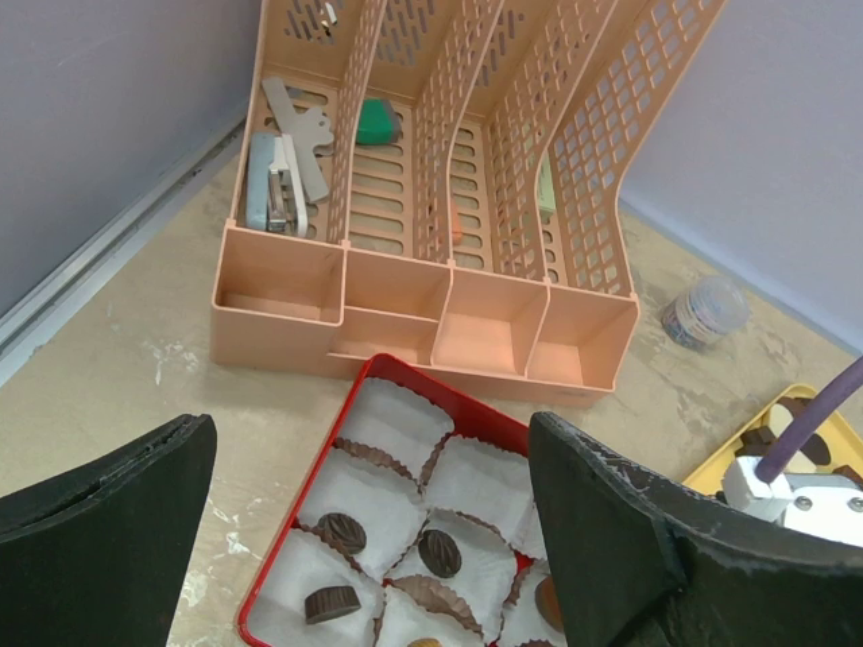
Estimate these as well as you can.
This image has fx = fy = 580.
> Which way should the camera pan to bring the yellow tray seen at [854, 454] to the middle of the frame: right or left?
Right
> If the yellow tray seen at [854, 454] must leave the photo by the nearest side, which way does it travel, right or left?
Right
